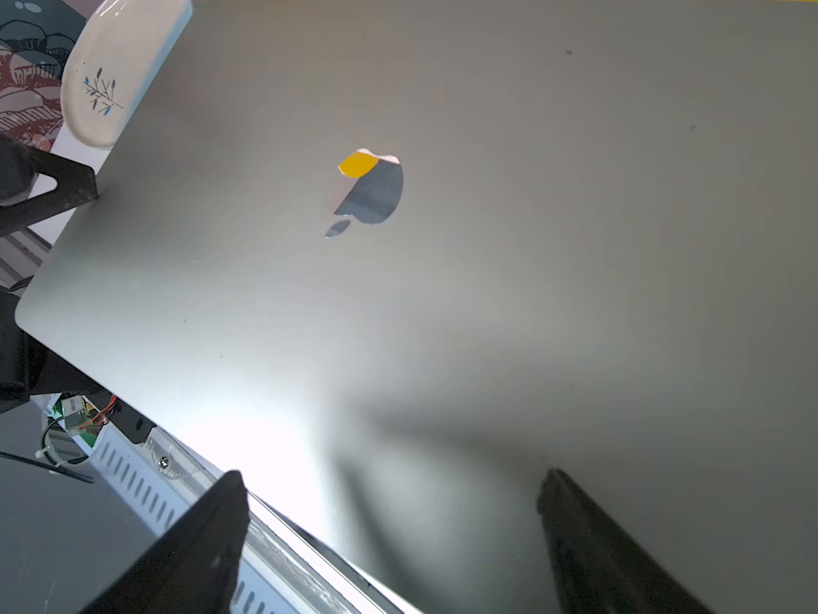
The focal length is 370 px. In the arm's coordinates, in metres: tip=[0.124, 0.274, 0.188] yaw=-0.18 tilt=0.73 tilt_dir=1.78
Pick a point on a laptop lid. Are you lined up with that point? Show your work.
Laptop lid: pixel (521, 294)
Spot straight below the gripper: (413, 471)
Error right in the picture ≈ 0.034 m
Error up in the picture ≈ 0.050 m
Picture right, in the arm's axes = (cos(yaw), sin(yaw)) = (cos(-0.18), sin(-0.18)) = (0.984, -0.179)
Picture up, in the arm's axes = (-sin(yaw), cos(yaw)) = (0.179, 0.984)
Move = error right × picture right + error up × picture up = 0.034 × (0.984, -0.179) + 0.050 × (0.179, 0.984) = (0.042, 0.043) m
Goal = tip + move = (0.124, 0.274) + (0.042, 0.043) = (0.166, 0.317) m
Distance to move = √(0.042² + 0.043²) = 0.060 m
Lined up (within 0.02 m)? 0.060 ≥ 0.02, so no
